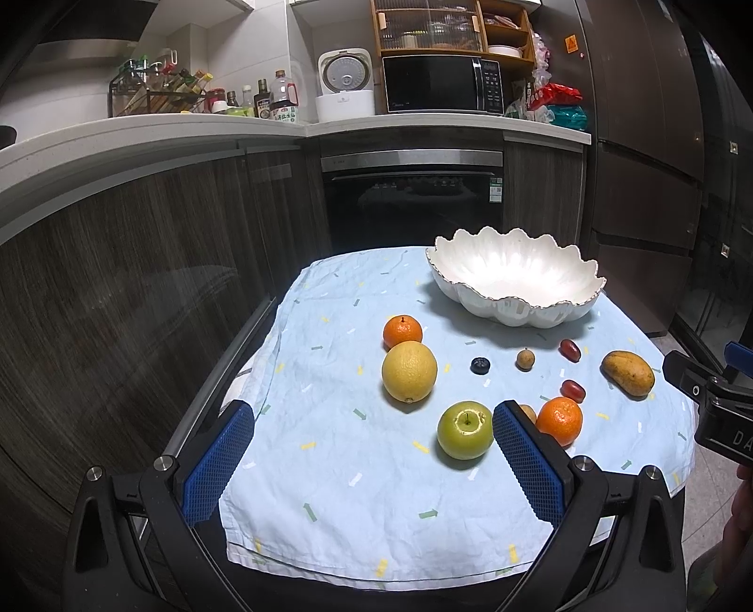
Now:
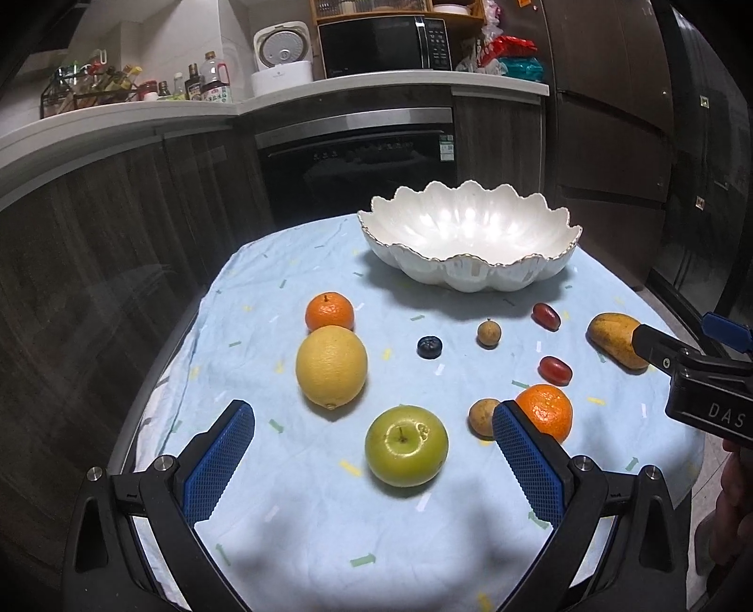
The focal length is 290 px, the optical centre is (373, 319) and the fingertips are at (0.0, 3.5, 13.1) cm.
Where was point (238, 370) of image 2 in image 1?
[322, 368]
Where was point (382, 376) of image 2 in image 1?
[443, 384]
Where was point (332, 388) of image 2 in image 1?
[412, 386]
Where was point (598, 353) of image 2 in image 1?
[608, 381]
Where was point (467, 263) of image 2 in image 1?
[514, 304]
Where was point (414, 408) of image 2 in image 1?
[475, 403]
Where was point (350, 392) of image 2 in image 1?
[424, 392]
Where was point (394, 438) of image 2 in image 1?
[462, 420]
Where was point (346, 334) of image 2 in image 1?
[424, 348]
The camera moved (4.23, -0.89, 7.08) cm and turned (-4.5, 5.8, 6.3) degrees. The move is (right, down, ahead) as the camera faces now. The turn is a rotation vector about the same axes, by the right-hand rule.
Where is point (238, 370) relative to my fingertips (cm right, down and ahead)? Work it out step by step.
In image 1: (322, 368)
Lens distortion: too large to triangulate
Estimated depth ≈ 24.8 cm
Right of the camera ≈ -12.7 cm
Down from the camera ≈ 4.8 cm
From the fingertips = (right, down, depth) − fingertips = (-12.7, 4.8, 24.8) − (0.0, 3.5, 13.1) = (-12.7, 1.3, 11.7) cm
Would the fingertips close on that exact spot? no
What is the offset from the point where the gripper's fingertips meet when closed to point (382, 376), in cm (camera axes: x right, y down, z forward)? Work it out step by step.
In image 1: (443, 384)
Lens distortion: too large to triangulate
Estimated depth ≈ 23.1 cm
Right of the camera ≈ 0.8 cm
Down from the camera ≈ 4.7 cm
From the fingertips = (right, down, depth) − fingertips = (0.8, 4.7, 23.1) − (0.0, 3.5, 13.1) = (0.8, 1.2, 10.0) cm
Would the fingertips close on that exact spot? no
